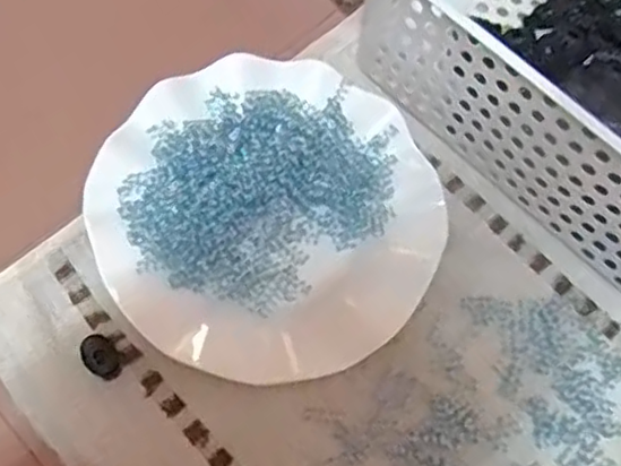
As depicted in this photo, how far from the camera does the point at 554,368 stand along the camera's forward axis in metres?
0.405

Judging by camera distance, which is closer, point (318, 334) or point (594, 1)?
point (318, 334)

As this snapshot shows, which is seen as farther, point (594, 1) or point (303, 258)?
point (594, 1)

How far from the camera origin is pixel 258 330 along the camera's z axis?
1.266ft

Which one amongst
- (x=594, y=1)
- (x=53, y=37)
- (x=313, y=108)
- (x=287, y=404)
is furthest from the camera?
(x=53, y=37)

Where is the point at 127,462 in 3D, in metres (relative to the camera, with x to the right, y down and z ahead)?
(-0.092, 0.115, 0.366)

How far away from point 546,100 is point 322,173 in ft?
0.405

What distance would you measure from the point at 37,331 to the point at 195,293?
0.084m

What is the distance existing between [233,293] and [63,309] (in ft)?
0.296

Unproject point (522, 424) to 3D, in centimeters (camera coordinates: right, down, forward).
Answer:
(11.0, 10.0, 39.3)

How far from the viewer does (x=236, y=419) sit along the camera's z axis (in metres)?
0.379

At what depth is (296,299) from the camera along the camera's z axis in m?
0.401

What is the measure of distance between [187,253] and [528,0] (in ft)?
0.935

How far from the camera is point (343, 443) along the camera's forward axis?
1.244 feet

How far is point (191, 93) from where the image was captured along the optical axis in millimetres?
422

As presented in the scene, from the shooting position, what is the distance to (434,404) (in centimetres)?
38.9

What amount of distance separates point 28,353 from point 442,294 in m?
0.223

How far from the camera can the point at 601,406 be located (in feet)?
1.313

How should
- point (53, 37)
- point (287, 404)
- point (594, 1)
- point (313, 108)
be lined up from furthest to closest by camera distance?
point (53, 37) → point (594, 1) → point (313, 108) → point (287, 404)

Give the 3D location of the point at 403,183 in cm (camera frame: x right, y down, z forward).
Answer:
(5.2, -2.8, 41.9)

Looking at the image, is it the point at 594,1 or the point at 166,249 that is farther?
the point at 594,1

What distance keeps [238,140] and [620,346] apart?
23.7 centimetres

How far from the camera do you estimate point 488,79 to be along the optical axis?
0.365m
